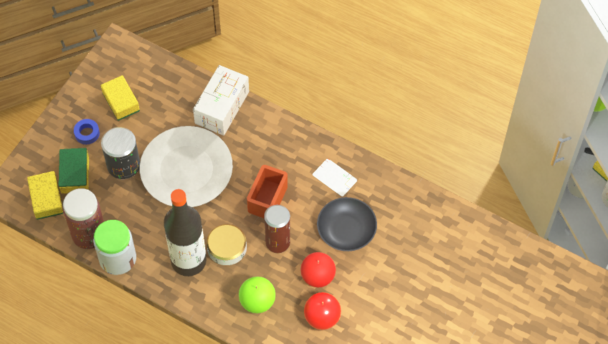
Depth reading at the sponge located at (45, 195)?
1) 0.6 m
2) 1.4 m
3) 6.7 m
4) 3.1 m
Answer:
4
Depth reading at the can located at (226, 244)?
1) 1.5 m
2) 3.0 m
Answer:
2
Depth reading at the bin located at (267, 190)?
1) 5.1 m
2) 1.9 m
3) 1.1 m
4) 3.1 m
Answer:
4
Depth reading at point (256, 86)?
1) 1.5 m
2) 2.5 m
3) 4.3 m
Answer:
3
Depth reading at point (148, 201)?
1) 3.1 m
2) 2.1 m
Answer:
1
Depth reading at point (304, 237)?
1) 4.5 m
2) 3.0 m
Answer:
2
